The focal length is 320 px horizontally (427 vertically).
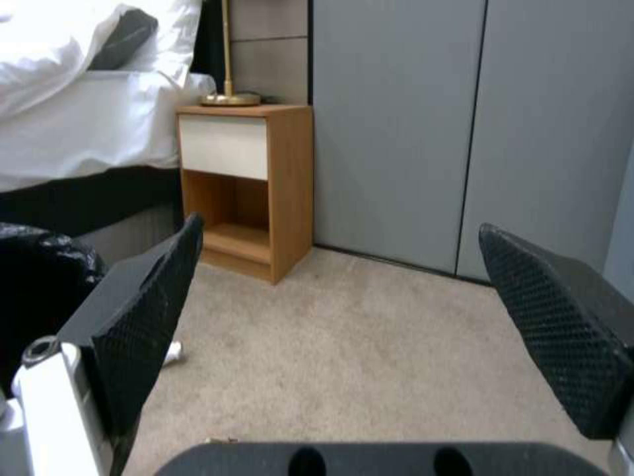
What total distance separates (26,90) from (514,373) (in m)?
1.25

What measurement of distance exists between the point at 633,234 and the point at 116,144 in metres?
1.37

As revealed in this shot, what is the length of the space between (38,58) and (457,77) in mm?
1117

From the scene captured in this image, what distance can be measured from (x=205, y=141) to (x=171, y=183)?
0.23m

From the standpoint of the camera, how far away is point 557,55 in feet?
2.84

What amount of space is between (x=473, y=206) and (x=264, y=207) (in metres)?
0.80

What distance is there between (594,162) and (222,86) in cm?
130.3

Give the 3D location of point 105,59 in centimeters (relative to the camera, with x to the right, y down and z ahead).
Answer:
(-68.7, -43.6, 102.8)

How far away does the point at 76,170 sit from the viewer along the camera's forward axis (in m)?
0.85

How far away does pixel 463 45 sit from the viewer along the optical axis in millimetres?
951

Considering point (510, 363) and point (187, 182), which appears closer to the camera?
point (510, 363)

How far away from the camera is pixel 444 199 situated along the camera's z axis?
3.580 feet

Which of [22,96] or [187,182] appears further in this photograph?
[187,182]

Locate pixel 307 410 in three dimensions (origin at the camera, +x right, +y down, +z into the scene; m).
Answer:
(-0.021, 0.270, 0.670)

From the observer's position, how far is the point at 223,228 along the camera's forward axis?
131.3cm

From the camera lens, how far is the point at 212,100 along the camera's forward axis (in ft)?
3.57

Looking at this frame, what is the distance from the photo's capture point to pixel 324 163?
124.6cm

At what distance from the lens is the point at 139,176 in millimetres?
1071

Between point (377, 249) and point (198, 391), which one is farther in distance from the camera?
point (377, 249)

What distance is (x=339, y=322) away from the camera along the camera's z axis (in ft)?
3.02

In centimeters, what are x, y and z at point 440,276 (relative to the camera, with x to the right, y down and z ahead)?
(44.7, 10.3, 115.9)
